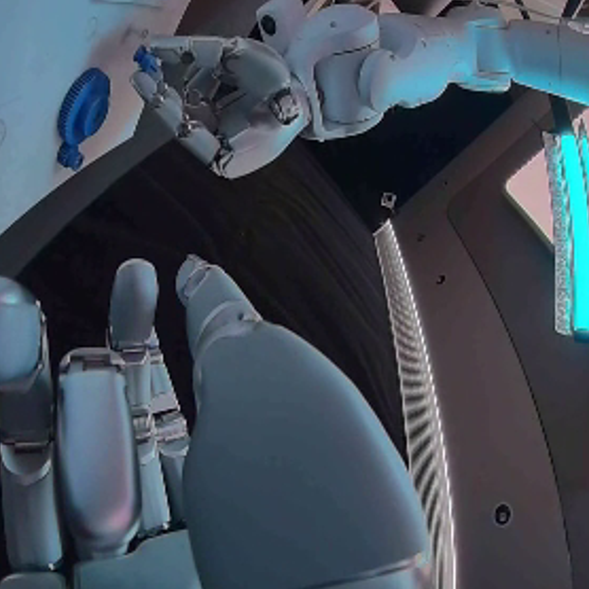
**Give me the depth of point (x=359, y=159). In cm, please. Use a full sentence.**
The picture puts point (x=359, y=159) at a depth of 296 cm.

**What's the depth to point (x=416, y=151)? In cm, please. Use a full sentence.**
Seen from the camera, point (x=416, y=151) lies at a depth of 299 cm.

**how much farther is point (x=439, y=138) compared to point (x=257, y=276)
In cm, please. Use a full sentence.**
Along the optical axis, point (x=439, y=138) lies beyond point (x=257, y=276) by 178 cm.

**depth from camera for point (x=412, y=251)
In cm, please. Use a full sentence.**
Seen from the camera, point (x=412, y=251) lies at a depth of 288 cm.

